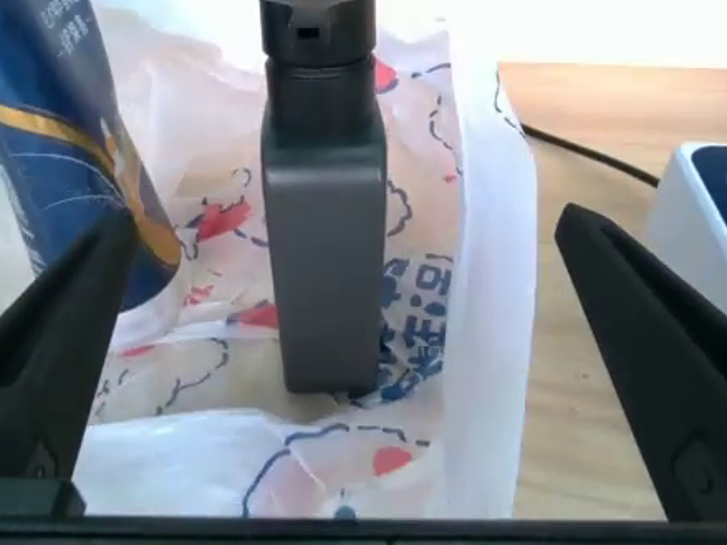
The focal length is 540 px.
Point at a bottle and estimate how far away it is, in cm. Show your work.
Position in the image: (322, 123)
Endpoints: (264, 186), (385, 186)
Apparent span = 385 - 264 = 121 px
Real span: about 3.4 cm
Depth = focal length * real span / apparent span = 540 * 3.4 / 121 = 15.2 cm
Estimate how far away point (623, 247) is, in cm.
10.4
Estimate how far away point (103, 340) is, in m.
0.100
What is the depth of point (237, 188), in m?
0.285
